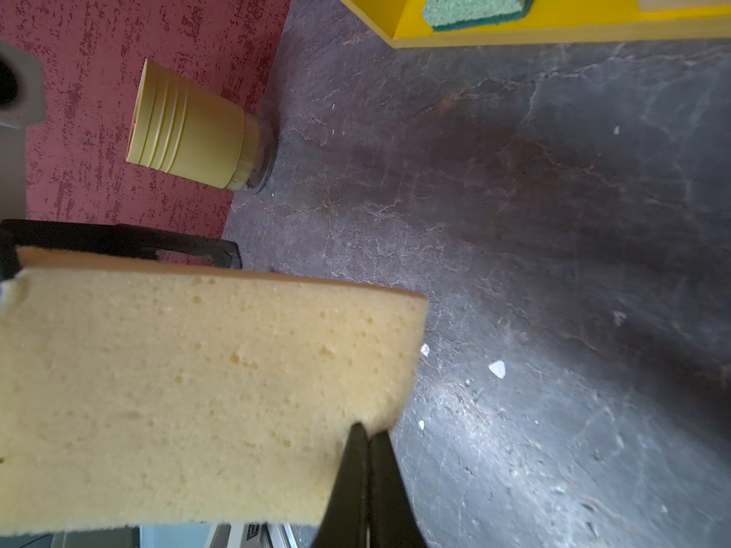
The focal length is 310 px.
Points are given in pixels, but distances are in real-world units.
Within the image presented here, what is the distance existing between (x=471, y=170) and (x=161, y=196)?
0.55 meters

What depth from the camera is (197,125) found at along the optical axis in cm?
35.8

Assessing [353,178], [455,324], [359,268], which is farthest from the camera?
[353,178]

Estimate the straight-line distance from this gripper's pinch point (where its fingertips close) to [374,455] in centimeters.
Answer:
1.8

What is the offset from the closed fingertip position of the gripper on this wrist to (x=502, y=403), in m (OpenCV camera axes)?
(0.074, 0.016, 0.069)

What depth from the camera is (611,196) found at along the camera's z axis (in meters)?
0.14

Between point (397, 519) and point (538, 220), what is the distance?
0.491ft

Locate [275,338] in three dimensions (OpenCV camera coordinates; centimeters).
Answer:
(-2.4, 1.6, 8.3)

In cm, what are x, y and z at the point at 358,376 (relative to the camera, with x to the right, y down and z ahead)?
(-0.2, 2.7, 8.7)

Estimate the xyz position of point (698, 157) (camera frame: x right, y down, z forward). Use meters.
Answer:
(0.131, -0.043, 0.121)

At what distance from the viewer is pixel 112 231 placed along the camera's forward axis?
0.567 ft

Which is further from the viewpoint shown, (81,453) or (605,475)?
(605,475)

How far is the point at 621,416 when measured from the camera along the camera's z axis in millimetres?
129

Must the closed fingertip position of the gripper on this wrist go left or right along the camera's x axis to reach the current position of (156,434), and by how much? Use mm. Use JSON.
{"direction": "left", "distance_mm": 52}

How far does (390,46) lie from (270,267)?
0.26 m

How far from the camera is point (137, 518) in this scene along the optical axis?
8.1 cm

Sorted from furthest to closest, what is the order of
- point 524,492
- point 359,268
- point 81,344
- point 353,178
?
1. point 353,178
2. point 359,268
3. point 524,492
4. point 81,344

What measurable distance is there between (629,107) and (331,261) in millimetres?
228

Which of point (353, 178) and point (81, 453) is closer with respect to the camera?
point (81, 453)

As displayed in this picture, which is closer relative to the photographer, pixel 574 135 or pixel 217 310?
pixel 217 310

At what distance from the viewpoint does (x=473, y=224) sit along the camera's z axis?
0.19m

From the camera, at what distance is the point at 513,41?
18.2 centimetres

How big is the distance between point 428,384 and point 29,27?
0.61m

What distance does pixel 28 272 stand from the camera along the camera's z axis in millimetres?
69

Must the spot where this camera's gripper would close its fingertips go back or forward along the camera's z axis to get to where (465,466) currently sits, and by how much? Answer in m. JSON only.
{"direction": "forward", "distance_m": 0.080}

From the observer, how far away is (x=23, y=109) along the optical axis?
0.14 meters

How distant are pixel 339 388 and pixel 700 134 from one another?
0.542 ft
